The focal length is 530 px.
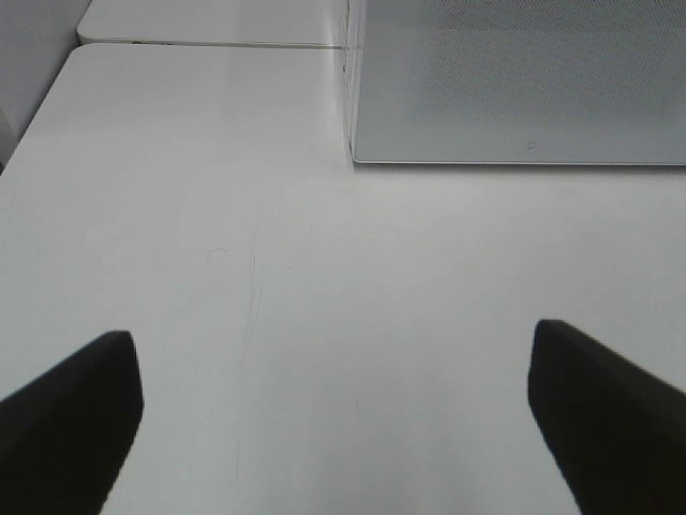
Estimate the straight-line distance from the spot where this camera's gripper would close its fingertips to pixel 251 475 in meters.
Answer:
0.258

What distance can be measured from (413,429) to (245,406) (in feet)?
0.383

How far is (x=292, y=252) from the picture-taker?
463mm

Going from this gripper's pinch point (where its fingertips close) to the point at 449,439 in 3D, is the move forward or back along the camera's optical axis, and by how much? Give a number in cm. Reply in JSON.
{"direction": "forward", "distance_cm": 23.9}

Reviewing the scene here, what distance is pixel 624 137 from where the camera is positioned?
50.3 cm

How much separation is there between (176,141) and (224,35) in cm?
21.8

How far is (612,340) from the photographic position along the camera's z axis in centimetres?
41.3

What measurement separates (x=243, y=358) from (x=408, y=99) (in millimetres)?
256

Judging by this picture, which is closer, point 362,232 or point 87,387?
point 87,387

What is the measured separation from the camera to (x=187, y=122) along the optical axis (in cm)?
57.8

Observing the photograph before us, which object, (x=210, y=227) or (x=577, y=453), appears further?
(x=210, y=227)

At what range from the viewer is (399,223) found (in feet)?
1.604

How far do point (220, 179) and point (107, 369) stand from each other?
0.431 meters

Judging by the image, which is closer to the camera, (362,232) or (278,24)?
(362,232)

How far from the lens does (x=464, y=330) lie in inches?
16.36

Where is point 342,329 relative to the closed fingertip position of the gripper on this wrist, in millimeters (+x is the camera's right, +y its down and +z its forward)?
(1, 43, 292)

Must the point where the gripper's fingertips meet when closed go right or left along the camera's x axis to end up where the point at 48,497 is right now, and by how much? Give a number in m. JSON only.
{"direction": "left", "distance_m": 0.046}

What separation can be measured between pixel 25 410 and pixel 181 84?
59.6 cm

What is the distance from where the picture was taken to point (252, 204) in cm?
50.0

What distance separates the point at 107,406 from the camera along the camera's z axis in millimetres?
105

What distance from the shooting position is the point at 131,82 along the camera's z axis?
626mm

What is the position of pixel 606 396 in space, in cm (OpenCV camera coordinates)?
(4.6, 2.8, 9.2)

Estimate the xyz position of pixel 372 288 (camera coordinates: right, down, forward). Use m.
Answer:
(0.026, 0.045, 0.440)

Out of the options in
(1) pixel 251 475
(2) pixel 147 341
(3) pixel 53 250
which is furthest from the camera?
(3) pixel 53 250

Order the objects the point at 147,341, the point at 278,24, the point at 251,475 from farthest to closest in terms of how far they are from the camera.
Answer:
the point at 278,24, the point at 147,341, the point at 251,475

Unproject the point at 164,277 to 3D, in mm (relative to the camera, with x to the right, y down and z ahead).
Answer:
(-147, 36, 441)

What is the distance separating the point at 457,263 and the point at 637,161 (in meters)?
0.225
